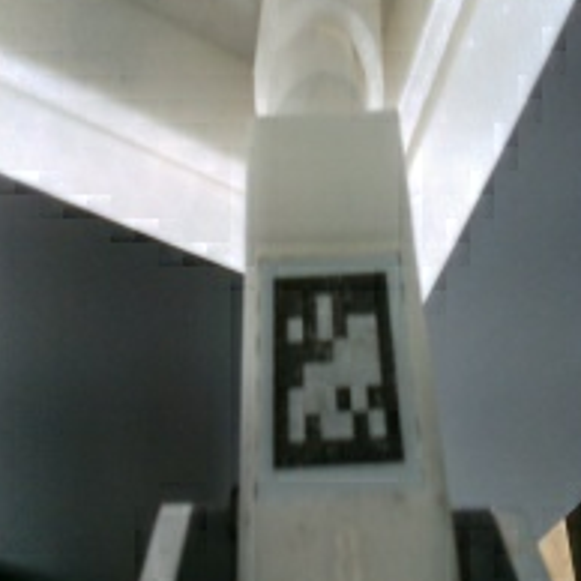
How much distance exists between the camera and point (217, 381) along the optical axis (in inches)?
9.47

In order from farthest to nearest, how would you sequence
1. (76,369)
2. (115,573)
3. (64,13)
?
(115,573) → (76,369) → (64,13)

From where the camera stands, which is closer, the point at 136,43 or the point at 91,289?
the point at 136,43

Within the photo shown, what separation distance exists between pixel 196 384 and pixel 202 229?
10.5cm

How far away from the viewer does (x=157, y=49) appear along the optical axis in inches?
5.53

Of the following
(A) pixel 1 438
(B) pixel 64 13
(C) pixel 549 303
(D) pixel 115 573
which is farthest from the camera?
(D) pixel 115 573

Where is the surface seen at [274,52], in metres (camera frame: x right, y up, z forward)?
(-0.004, 0.030, 0.105)

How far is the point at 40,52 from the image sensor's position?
0.418 feet

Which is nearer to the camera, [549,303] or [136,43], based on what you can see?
[136,43]

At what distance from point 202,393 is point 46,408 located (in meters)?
0.09

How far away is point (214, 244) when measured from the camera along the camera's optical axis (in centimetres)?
15.0

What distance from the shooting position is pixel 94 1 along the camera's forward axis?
5.51 inches

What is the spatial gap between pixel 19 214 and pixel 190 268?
6.8 centimetres

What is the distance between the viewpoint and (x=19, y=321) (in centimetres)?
22.9

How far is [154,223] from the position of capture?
14.7cm

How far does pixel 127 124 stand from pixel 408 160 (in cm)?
7.8

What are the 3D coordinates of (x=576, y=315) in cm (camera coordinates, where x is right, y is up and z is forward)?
(12.1, -0.6, 19.7)

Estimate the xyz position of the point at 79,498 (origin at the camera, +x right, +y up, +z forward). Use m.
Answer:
(-0.137, -0.076, 0.313)

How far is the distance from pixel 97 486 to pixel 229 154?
0.718 ft

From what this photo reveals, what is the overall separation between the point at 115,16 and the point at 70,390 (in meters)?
0.15

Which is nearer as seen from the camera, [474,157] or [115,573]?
[474,157]

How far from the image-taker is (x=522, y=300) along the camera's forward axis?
7.69 inches

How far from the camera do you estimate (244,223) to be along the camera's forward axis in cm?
14.5
